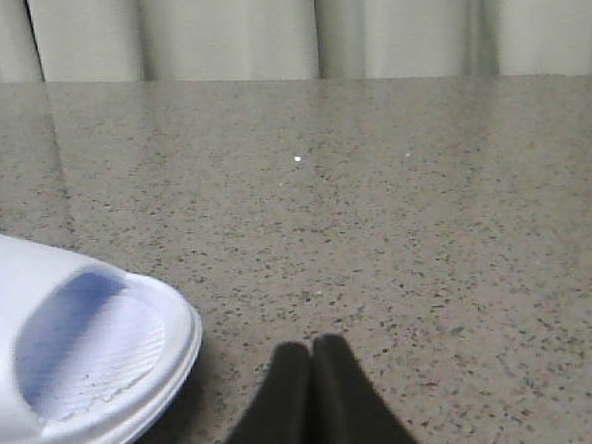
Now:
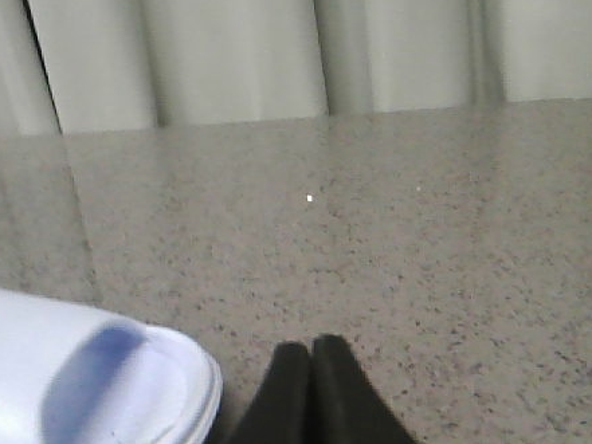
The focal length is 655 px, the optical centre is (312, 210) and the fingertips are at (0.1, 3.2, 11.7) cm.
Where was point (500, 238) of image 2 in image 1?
[487, 207]
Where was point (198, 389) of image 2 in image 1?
[178, 338]
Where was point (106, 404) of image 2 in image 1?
[82, 347]
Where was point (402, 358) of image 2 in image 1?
[384, 318]
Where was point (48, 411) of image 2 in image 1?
[21, 350]
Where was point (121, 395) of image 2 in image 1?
[97, 339]
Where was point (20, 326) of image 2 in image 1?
out of view
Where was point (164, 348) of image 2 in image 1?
[144, 296]
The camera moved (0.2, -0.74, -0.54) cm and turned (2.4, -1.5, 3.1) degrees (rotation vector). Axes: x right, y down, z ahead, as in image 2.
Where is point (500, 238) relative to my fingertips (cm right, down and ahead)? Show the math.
In image 1: (487, 207)
Lens distortion: small
Corrected for the turn = (487, 207) rotated by (-2.4, 1.5, -3.1) degrees = (506, 225)
Parallax in y = 225 - 238 = -13 px
Pixels from centre = 225 - 210 = 15 px
Depth = (focal length * move down - pixels from centre * move ahead) / parallax = (655 * (-0.74) - 15 * (-0.54)) / (-13) = (-484.7 - (-8.1)) / (-13) = -476.6 / (-13) = 36.7 cm
Right of the camera = (x - centre x) * depth / focal length = (500 - 312) * 36.7 / 655 = 10.5 cm
Down from the camera = (y - centre y) * depth / focal length = (238 - 210) * 36.7 / 655 = 1.6 cm
Offset = (right, down, depth) - fingertips = (10.5, 1.6, 36.7) - (0.1, 3.2, 11.7) = (10.4, -1.6, 25.0) cm
Between the fingers? no
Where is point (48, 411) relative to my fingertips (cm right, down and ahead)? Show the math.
In image 1: (21, 350)
Lens distortion: small
Corrected for the turn = (21, 350) rotated by (-2.4, 1.5, -3.1) degrees = (47, 392)
Parallax in y = 392 - 411 = -19 px
Pixels from centre = 392 - 210 = 182 px
Depth = (focal length * move down - pixels from centre * move ahead) / parallax = (655 * (-0.74) - 182 * (-0.54)) / (-19) = (-484.7 - (-98.28)) / (-19) = -386.42 / (-19) = 20.3 cm
Right of the camera = (x - centre x) * depth / focal length = (48 - 312) * 20.3 / 655 = -8.2 cm
Down from the camera = (y - centre y) * depth / focal length = (411 - 210) * 20.3 / 655 = 6.2 cm
Offset = (right, down, depth) - fingertips = (-8.2, 6.2, 20.3) - (0.1, 3.2, 11.7) = (-8.3, 3.0, 8.6) cm
Between the fingers? no
